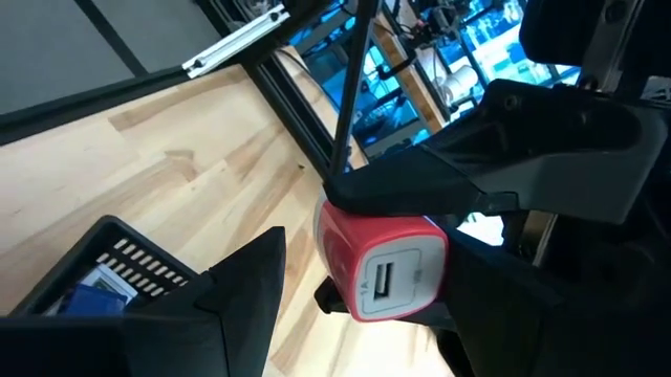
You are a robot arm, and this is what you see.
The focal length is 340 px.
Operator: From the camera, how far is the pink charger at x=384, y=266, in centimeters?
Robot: 8.8
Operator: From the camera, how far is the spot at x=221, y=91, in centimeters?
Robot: 44.8
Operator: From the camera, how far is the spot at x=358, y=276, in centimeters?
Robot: 8.7
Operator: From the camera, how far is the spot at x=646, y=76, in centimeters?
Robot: 10.1
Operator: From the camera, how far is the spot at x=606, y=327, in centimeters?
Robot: 4.7
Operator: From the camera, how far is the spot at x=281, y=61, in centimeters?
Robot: 55.6
